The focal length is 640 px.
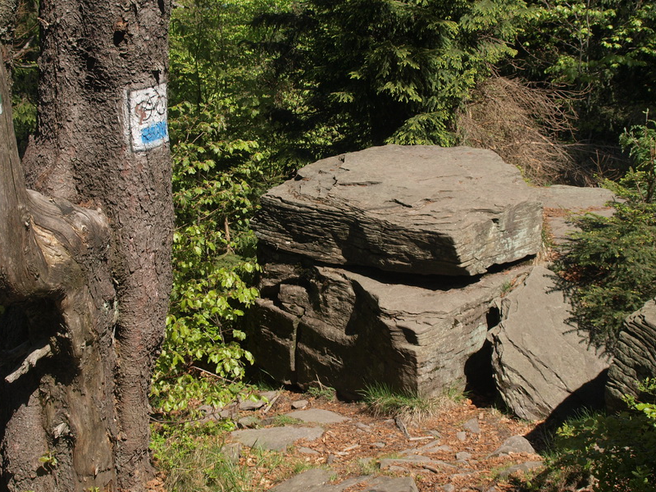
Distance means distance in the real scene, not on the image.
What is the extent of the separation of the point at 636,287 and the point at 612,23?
29.2ft

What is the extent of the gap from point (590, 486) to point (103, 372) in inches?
118

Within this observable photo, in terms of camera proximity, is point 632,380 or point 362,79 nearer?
point 632,380

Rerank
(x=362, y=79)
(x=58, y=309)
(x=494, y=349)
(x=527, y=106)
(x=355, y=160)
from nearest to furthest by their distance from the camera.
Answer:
(x=58, y=309) → (x=494, y=349) → (x=355, y=160) → (x=362, y=79) → (x=527, y=106)

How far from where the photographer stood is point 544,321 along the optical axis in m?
5.79

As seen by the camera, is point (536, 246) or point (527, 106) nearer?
point (536, 246)

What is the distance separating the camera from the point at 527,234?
6.24 meters

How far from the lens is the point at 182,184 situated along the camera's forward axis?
7.49 m

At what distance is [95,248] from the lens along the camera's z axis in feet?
11.3

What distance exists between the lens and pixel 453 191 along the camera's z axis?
20.3 ft

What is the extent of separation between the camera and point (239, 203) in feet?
25.5

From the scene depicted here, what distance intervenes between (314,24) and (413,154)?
3259 millimetres

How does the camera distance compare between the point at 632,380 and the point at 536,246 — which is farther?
the point at 536,246

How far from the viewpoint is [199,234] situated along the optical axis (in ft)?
17.3

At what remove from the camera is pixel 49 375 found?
11.5ft

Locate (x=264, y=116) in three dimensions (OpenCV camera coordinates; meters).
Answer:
(-0.97, -1.97, 9.69)

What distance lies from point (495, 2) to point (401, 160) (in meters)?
3.03

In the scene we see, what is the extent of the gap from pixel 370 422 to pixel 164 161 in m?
2.93

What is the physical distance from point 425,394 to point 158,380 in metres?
2.29

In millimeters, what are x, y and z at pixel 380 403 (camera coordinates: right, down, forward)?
(453, 1379, 5579)

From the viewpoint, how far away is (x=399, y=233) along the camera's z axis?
5.68 meters

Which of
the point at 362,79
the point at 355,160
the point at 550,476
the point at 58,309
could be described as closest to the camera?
the point at 58,309

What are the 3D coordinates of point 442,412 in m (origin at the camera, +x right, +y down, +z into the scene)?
(0.99, 1.44, 5.53)
